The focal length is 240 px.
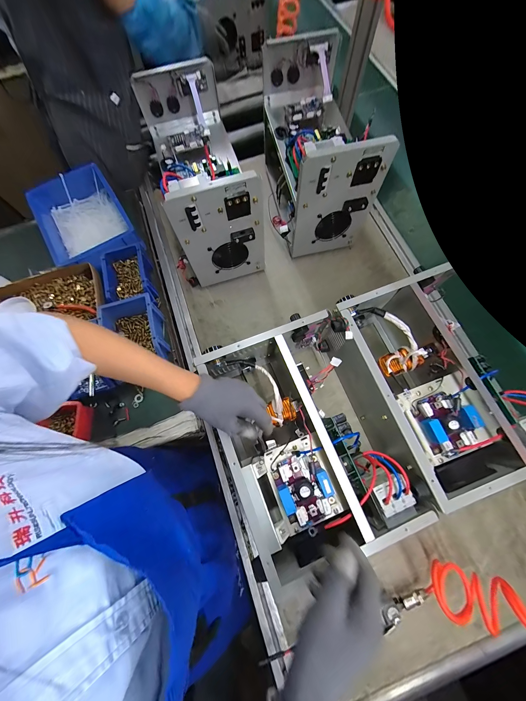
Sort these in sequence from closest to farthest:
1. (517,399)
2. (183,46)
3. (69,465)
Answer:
(69,465)
(517,399)
(183,46)

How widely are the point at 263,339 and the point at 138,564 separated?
32.2cm

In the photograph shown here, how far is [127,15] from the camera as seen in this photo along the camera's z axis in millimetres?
547

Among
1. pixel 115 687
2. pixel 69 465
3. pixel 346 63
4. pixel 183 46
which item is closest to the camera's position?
pixel 115 687

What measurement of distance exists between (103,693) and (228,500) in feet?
1.25

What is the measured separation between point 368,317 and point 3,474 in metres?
0.68

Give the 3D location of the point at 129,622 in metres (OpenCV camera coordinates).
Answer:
(-0.103, 0.211, 0.189)

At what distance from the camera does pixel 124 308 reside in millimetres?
580

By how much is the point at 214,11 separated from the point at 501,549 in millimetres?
1691

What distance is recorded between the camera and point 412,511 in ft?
1.25

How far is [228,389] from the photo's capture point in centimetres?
34.8

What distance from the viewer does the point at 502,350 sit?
2.608 feet

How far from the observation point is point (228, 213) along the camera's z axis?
46.9 cm

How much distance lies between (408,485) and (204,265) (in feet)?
1.93

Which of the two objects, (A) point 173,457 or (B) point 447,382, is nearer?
(B) point 447,382

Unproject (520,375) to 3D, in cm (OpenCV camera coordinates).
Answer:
(80.6, 7.8, 76.3)

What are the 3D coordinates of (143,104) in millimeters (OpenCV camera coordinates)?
(-276, -567, 563)

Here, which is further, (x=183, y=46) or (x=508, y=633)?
(x=183, y=46)

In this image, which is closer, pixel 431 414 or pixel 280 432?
pixel 431 414

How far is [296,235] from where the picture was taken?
0.61 meters

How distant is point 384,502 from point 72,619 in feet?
1.25

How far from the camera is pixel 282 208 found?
730mm

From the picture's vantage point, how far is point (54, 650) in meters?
0.14
